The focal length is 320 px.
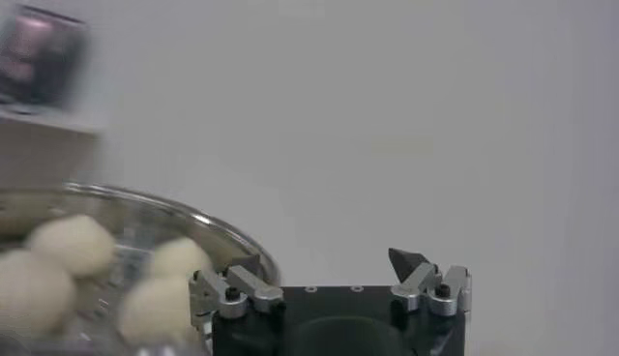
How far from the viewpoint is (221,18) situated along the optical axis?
0.732 meters

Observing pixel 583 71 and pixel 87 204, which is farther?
pixel 583 71

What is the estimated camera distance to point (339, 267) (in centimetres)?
56.5

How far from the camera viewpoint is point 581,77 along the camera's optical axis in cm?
43.7

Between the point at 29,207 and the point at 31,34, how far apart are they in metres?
0.937

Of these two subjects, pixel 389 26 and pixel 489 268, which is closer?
pixel 489 268

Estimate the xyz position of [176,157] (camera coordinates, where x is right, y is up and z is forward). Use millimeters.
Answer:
(-317, 63, 745)

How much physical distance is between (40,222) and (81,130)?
56.2cm

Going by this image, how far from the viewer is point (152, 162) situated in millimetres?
770

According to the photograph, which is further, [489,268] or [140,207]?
[489,268]

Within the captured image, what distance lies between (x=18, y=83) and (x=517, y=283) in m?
1.308

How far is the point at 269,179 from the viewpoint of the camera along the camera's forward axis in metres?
0.651

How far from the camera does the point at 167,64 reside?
786mm

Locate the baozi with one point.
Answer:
(69, 244)

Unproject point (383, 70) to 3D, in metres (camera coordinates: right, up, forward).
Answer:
(0.125, 0.198, 0.554)

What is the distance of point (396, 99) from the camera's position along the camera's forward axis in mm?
541

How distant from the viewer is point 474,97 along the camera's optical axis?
492mm

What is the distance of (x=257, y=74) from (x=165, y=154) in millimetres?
295
